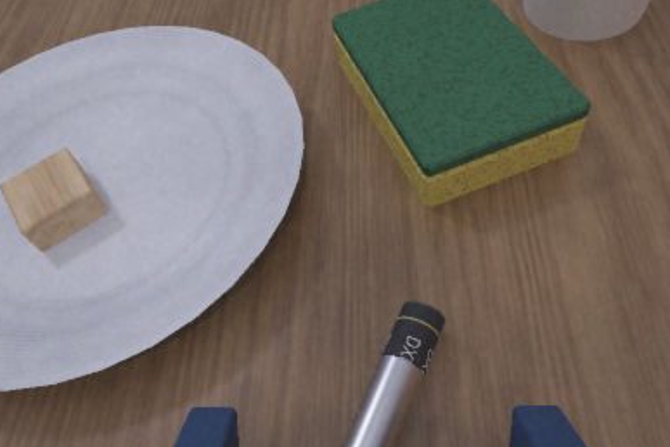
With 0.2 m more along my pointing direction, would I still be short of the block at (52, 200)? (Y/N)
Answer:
N.
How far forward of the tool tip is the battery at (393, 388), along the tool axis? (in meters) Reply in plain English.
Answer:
The forward distance from the fingertips along the gripper's axis to the battery at (393, 388) is 0.019 m.
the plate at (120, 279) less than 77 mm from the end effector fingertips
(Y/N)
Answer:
N.
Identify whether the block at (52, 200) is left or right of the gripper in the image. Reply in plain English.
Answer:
The block at (52, 200) lies to the gripper's left.
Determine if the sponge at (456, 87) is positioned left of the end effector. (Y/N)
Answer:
N.
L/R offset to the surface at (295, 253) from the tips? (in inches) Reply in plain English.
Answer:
Compared with the fingertips, the surface at (295, 253) sits off to the side by 1.0 in to the left.
